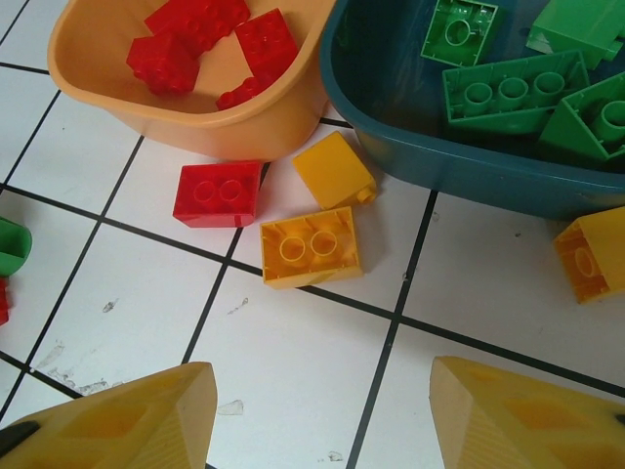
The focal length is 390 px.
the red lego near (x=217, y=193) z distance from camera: 0.213 m
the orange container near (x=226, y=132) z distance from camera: 0.182 m
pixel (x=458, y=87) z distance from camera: 0.198 m
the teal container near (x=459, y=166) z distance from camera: 0.148 m
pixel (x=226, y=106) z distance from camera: 0.226 m
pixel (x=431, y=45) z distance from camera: 0.216 m
